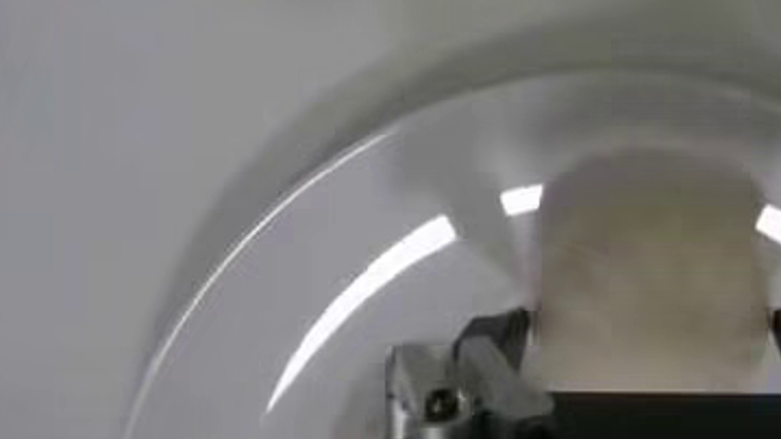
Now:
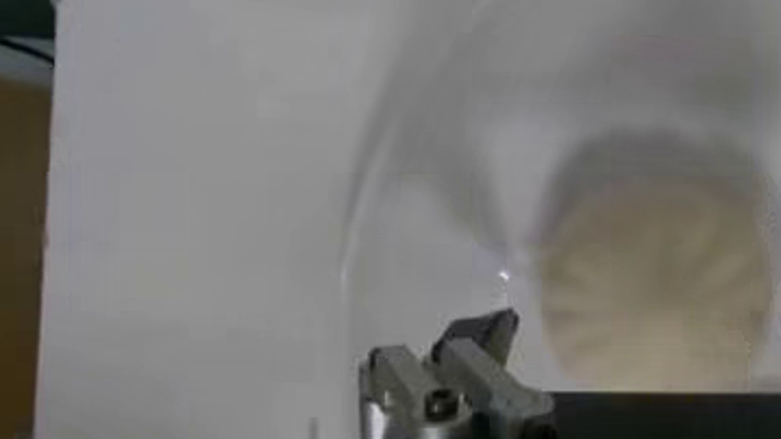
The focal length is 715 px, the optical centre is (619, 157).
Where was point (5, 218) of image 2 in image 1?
out of view
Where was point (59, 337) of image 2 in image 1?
out of view
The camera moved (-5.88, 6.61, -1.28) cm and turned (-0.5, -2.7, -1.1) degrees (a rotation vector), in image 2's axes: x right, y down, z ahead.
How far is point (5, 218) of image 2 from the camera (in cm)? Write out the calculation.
Match in image 1: out of view, so can't triangulate
Depth ~ 84.2 cm
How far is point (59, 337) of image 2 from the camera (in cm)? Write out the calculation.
Match in image 1: out of view, so can't triangulate
Depth ~ 25.0 cm
